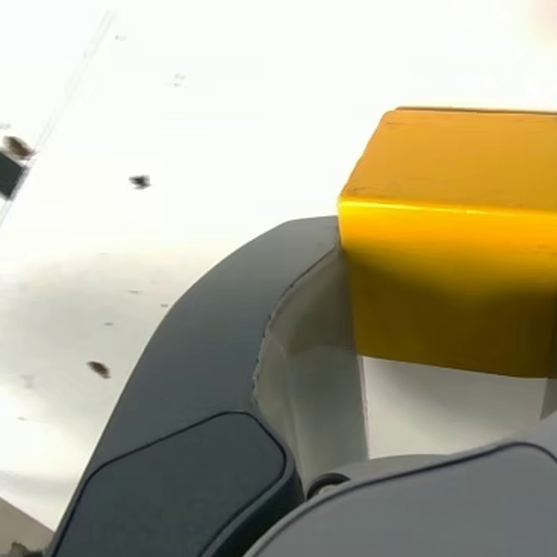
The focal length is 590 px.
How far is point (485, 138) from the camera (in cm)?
11.6
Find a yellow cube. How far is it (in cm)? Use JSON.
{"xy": [457, 197], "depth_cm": 9.8}
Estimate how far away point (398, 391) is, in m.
0.200
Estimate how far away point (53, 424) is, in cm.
29.8
